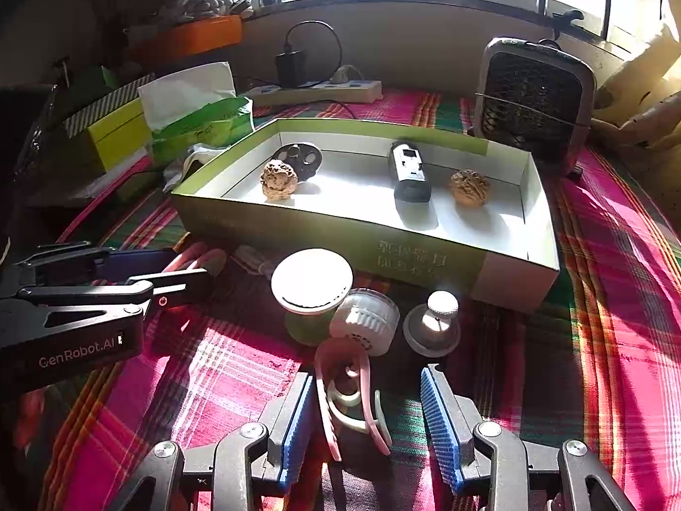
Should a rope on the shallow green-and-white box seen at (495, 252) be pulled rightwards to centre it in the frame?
No
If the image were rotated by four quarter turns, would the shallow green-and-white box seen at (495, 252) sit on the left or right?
Right
